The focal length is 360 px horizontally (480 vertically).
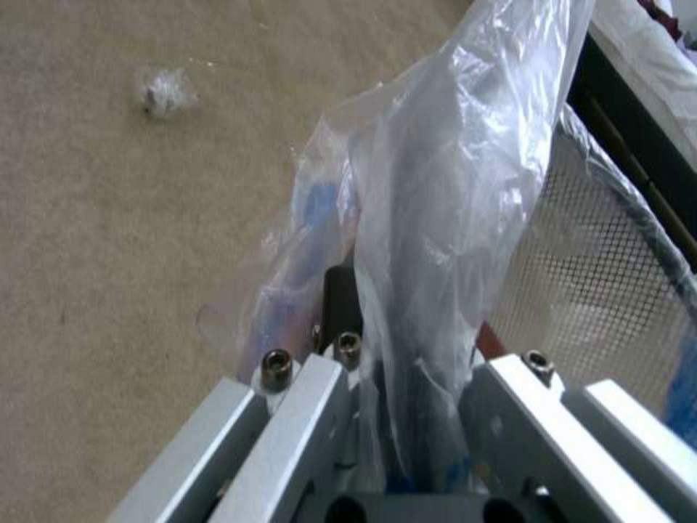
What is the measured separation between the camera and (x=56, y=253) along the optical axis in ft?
1.556

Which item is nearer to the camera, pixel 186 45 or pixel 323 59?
pixel 186 45

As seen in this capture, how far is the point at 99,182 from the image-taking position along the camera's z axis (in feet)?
1.796

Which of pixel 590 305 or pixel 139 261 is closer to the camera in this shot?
pixel 590 305

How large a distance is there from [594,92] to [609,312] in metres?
2.541

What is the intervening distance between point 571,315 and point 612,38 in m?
2.569

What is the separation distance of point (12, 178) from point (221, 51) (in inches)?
18.93

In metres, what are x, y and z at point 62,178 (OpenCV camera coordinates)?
(-0.427, -0.092, 0.521)

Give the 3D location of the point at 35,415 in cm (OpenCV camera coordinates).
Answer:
(-35.4, 13.1, 39.4)

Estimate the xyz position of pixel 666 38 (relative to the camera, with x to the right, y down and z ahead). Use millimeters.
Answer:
(1785, -936, 1978)

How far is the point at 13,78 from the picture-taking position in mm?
548

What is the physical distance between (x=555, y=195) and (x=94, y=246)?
571 mm

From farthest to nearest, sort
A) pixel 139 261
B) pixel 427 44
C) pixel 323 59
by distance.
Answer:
pixel 427 44 → pixel 323 59 → pixel 139 261

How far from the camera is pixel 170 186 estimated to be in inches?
23.90

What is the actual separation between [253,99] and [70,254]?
1.507 ft

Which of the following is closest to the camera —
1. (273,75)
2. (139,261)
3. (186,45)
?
(139,261)

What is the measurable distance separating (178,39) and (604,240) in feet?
2.825

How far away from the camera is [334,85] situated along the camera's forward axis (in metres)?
1.020

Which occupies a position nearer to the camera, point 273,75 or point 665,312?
point 665,312

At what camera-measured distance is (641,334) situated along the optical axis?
0.183 metres

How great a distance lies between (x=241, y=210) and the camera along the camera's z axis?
664mm

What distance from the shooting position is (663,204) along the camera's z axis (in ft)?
6.128

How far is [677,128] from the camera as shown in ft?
6.056
